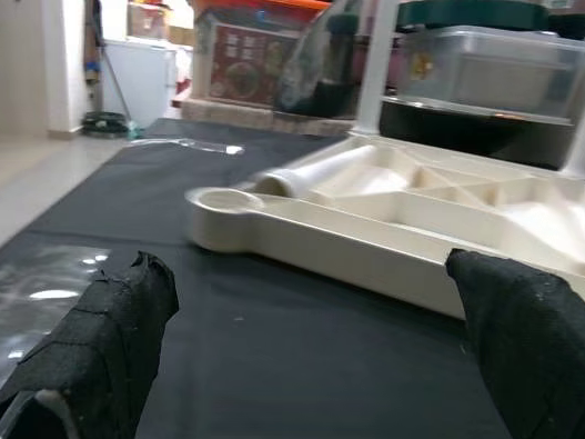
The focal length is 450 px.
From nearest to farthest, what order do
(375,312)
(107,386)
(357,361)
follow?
(107,386), (357,361), (375,312)

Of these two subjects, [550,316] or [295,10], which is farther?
[295,10]

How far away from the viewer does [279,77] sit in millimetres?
1199

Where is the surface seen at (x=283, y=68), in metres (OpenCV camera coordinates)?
(-0.023, -0.396, 1.190)

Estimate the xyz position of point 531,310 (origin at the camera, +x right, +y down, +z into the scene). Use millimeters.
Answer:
(40, 15, 77)

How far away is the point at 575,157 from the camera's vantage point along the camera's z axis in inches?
28.43

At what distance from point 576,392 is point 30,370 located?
0.254 feet

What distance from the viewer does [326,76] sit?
1.21m

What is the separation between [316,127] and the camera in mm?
1221

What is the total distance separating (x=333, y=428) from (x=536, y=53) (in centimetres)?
87.2

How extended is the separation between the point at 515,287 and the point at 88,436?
7.4 centimetres

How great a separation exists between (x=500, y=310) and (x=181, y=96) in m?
1.22

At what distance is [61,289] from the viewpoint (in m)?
0.27

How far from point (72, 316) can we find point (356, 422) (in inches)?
6.44

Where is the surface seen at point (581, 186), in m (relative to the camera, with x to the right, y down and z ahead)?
(0.356, -0.041, 0.563)

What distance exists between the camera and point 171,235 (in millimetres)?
365

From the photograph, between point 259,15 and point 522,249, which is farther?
point 259,15

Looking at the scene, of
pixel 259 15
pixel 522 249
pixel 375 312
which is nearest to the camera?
pixel 375 312

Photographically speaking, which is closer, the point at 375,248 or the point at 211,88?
the point at 375,248

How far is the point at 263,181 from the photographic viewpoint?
1.313ft

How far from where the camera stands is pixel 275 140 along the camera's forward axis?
0.80 metres

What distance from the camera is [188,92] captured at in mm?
1232
